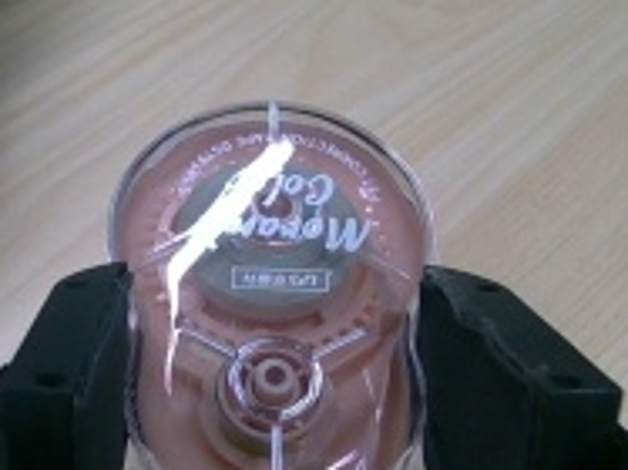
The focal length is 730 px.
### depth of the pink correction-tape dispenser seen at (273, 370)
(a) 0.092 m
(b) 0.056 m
a

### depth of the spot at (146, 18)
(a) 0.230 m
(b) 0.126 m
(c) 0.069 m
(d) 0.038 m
a

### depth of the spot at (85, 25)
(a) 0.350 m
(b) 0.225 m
b

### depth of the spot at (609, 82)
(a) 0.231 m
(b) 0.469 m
a

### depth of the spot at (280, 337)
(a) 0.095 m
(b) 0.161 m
a

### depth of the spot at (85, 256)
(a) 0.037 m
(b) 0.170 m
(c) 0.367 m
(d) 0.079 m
b

